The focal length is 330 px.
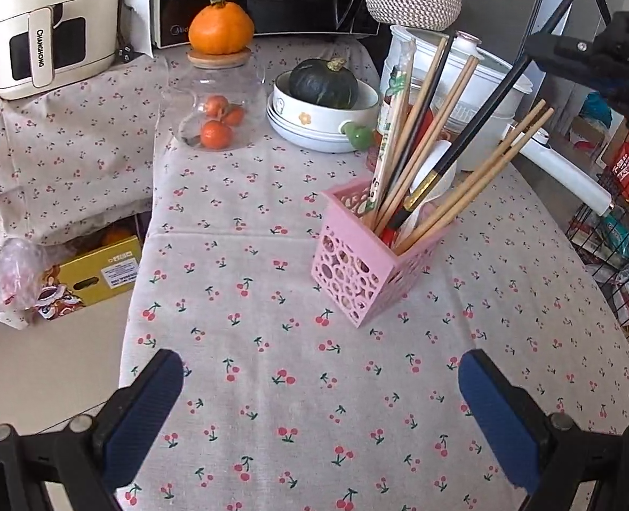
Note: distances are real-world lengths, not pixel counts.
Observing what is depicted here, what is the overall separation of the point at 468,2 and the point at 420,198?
651mm

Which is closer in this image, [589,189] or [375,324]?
[375,324]

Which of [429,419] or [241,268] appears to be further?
[241,268]

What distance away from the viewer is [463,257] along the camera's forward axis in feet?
1.150

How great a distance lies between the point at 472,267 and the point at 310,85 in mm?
303

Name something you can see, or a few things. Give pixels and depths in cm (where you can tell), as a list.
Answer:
- cherry-print tablecloth (313, 431): 21.1 cm
- pink perforated utensil holder (367, 255): 22.2 cm
- air fryer (57, 15)
- dark squash (324, 82): 38.6 cm

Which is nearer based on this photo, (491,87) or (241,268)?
(241,268)

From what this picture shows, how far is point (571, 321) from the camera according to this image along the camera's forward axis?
307mm

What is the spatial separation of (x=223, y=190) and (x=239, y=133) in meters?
0.131

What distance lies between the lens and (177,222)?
0.316 m

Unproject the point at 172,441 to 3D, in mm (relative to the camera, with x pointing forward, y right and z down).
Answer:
(188, -101, 130)

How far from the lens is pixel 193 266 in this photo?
286 mm

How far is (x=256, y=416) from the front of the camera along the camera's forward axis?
8.39 inches

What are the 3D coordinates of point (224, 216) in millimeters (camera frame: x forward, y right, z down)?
(332, -93, -40)

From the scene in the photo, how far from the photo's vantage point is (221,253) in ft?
0.989

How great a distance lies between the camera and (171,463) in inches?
6.97

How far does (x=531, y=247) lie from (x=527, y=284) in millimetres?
78

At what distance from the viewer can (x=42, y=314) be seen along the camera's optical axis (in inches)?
18.95
